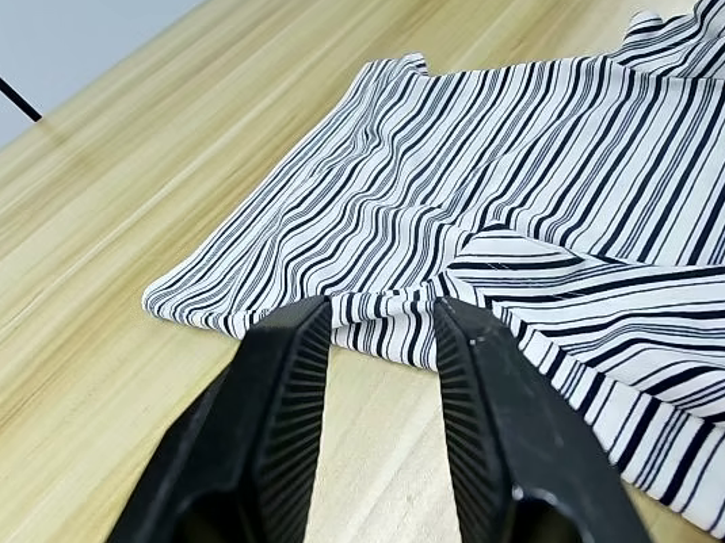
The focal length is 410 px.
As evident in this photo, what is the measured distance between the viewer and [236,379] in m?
0.066

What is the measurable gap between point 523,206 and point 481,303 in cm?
7.8

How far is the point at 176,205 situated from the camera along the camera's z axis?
39.5cm

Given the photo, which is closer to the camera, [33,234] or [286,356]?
[286,356]

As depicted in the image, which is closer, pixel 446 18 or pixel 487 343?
pixel 487 343

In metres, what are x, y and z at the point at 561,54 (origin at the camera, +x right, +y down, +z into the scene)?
(0.159, -0.173, 0.323)

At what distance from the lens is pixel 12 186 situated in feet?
1.942

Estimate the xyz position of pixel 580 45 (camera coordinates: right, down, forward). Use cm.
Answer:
(17.3, -17.9, 32.0)

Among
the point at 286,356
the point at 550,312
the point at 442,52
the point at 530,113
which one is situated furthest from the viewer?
the point at 442,52

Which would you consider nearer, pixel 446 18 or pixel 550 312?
pixel 550 312

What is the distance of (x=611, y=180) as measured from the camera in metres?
0.226

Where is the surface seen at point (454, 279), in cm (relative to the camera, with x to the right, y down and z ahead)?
(4.7, 0.4, 20.7)

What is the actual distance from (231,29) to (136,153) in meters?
0.316

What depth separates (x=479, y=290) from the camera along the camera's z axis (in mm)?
200

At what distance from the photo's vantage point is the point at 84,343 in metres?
0.314

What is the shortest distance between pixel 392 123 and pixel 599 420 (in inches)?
10.52

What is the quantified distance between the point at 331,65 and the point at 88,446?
0.416 meters

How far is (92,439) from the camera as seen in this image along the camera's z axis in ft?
0.826

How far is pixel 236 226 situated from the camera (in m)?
0.335

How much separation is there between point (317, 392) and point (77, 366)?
28.9 cm

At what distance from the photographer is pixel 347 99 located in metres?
0.392

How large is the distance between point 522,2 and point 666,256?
337mm

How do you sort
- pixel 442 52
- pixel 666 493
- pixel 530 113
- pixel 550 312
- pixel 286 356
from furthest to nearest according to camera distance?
pixel 442 52 → pixel 530 113 → pixel 550 312 → pixel 666 493 → pixel 286 356
